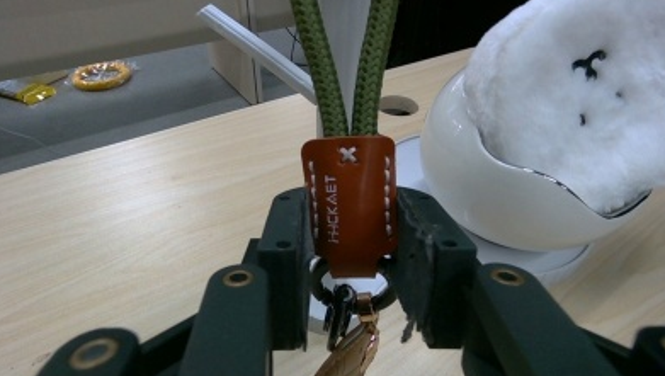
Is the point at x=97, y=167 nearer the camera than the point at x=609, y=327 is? no
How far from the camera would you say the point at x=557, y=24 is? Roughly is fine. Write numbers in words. seven inches
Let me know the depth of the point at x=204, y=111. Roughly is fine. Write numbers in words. sixty-seven inches
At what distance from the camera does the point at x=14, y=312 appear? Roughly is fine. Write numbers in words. eight inches
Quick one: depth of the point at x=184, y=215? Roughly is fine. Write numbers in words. eleven inches
